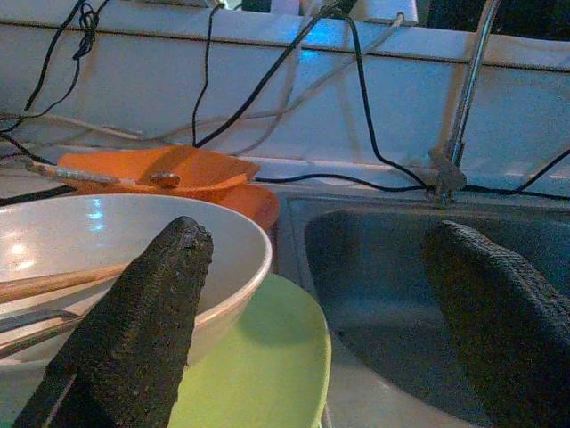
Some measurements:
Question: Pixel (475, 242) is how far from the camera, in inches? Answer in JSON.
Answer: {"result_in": 3.3}

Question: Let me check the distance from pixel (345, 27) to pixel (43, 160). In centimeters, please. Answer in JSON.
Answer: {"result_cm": 46.6}

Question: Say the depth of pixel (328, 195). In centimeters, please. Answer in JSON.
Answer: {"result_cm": 52.6}

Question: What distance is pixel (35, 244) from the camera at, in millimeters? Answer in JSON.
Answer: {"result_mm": 213}

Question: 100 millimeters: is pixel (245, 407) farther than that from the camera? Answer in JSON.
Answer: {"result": true}

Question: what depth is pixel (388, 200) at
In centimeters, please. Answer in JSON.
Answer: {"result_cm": 53.4}

